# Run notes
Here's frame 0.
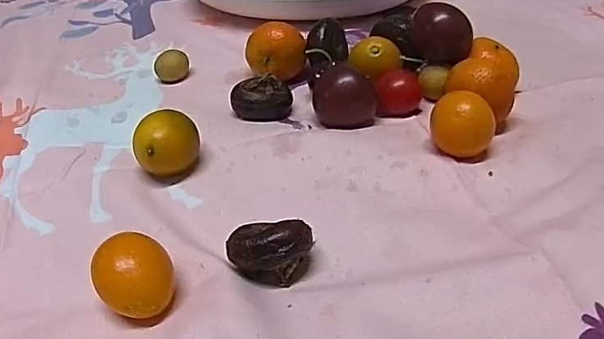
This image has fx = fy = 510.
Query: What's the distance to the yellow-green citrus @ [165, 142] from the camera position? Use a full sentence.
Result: The yellow-green citrus @ [165, 142] is at a depth of 26.4 centimeters.
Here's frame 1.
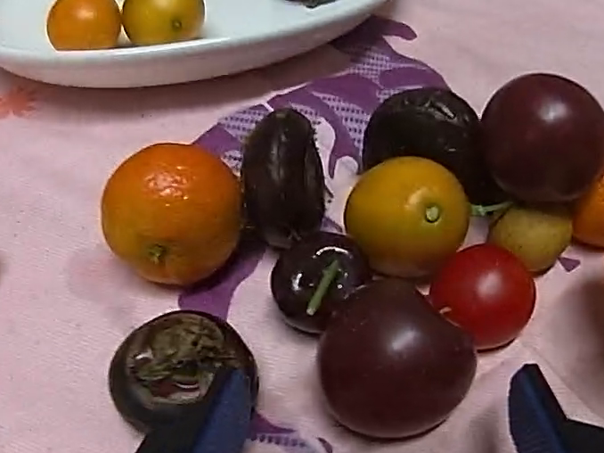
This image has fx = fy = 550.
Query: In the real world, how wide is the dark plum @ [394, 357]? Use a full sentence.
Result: For the dark plum @ [394, 357], the width is 3.8 centimeters.
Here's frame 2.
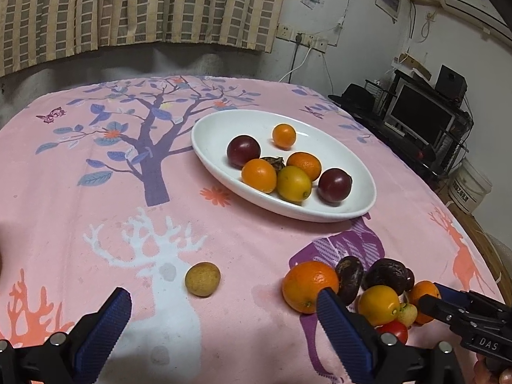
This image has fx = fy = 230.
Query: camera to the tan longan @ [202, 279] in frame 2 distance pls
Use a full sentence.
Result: The tan longan @ [202, 279] in frame 2 sits 15.9 centimeters from the camera.
